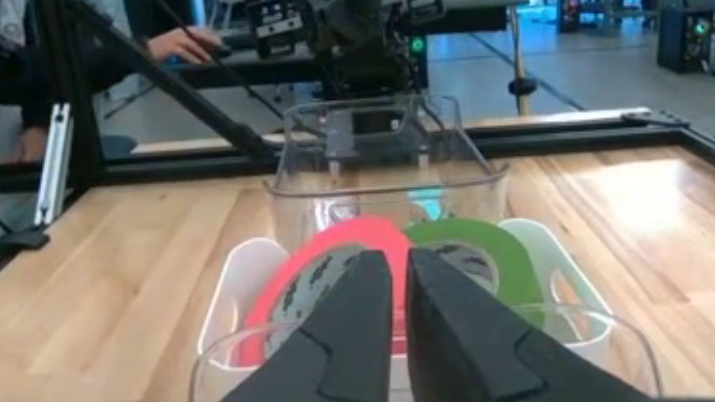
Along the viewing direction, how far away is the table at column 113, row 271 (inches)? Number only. 21.9
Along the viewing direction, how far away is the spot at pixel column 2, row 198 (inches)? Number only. 34.2
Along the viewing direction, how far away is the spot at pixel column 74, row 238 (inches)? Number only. 24.9
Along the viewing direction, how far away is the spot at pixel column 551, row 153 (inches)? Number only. 30.4
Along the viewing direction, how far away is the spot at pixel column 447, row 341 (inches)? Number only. 3.0
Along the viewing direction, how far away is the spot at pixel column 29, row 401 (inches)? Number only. 15.5
